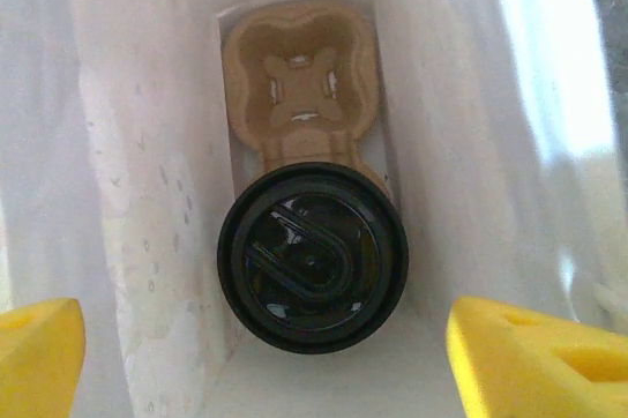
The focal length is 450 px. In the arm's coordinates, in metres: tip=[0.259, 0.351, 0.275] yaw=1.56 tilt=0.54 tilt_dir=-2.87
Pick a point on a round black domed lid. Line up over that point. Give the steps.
Round black domed lid: pixel (313, 244)
Spot straight below the gripper: (306, 242)
Gap right in the image ≈ 0.003 m
Gap up in the image ≈ 0.000 m
Image right, in the arm's axes = (cos(yaw), sin(yaw)) = (cos(1.56), sin(1.56)) = (0.011, 1.000)
Image up, in the arm's axes = (-sin(yaw), cos(yaw)) = (-1.000, 0.011)
Move = gap right × image right + gap up × image up = 0.003 × (0.011, 1.000) + 0.000 × (-1.000, 0.011) = (0.000, 0.003) m
Target = tip + move = (0.259, 0.351) + (0.000, 0.003) = (0.259, 0.354) m
Distance to move = √(0.000² + 0.003²) = 0.003 m
Lined up already (within 0.02 m)? 0.003 < 0.02, so yes
